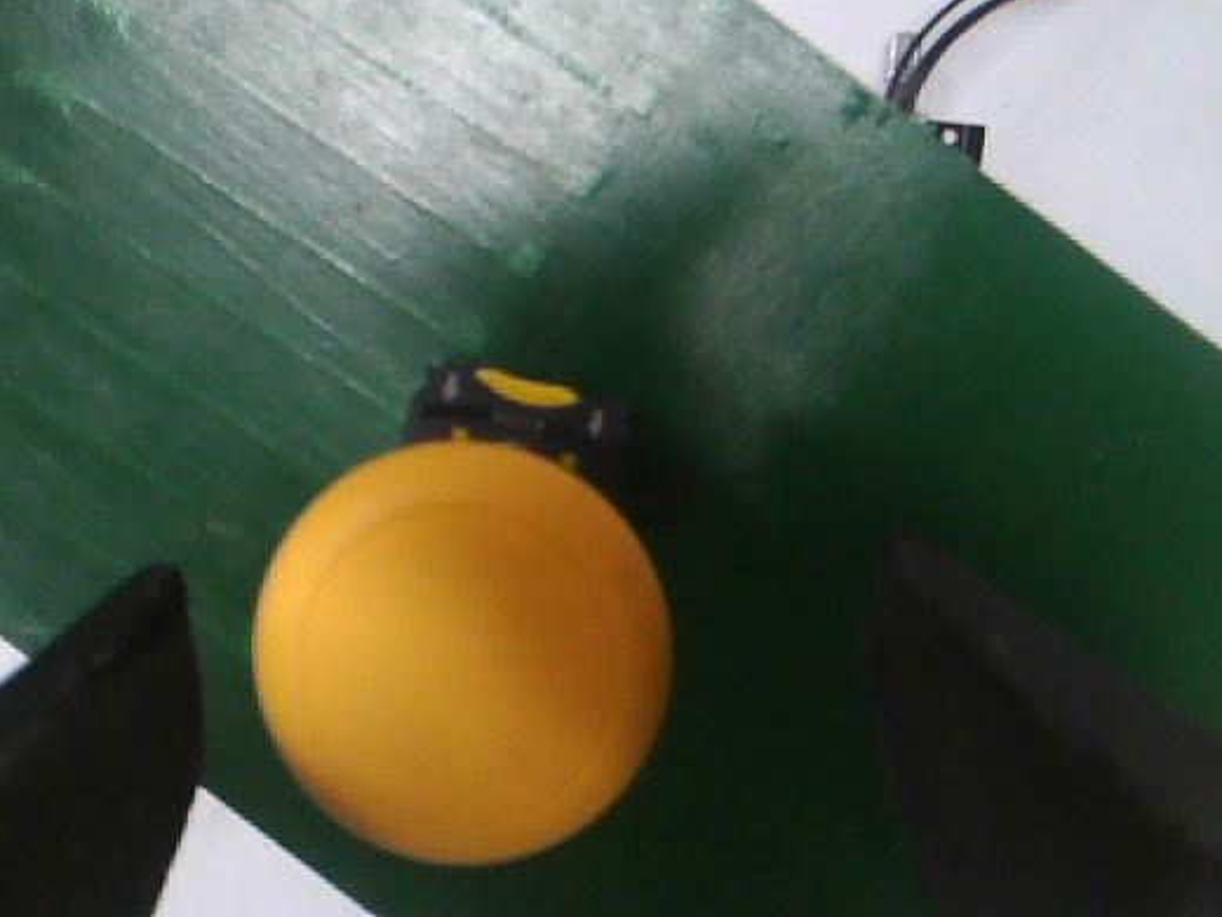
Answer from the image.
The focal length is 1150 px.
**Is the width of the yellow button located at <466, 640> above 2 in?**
No.

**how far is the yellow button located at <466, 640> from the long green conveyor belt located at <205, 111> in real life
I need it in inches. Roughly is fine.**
4

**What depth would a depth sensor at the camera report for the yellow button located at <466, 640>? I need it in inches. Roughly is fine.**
4

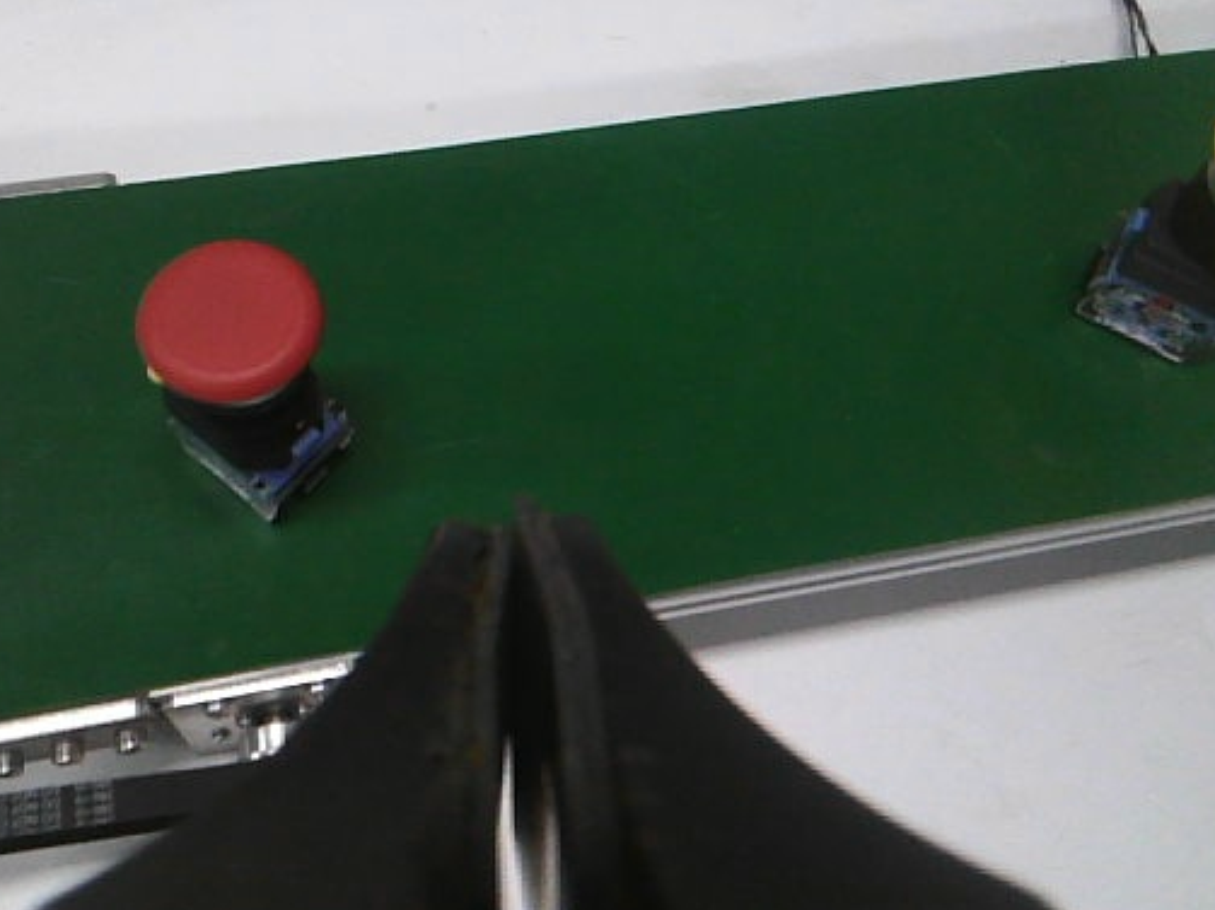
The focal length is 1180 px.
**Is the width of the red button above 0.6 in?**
Yes.

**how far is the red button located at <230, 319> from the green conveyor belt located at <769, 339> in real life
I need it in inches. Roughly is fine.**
6

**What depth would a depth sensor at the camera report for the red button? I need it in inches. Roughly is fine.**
10

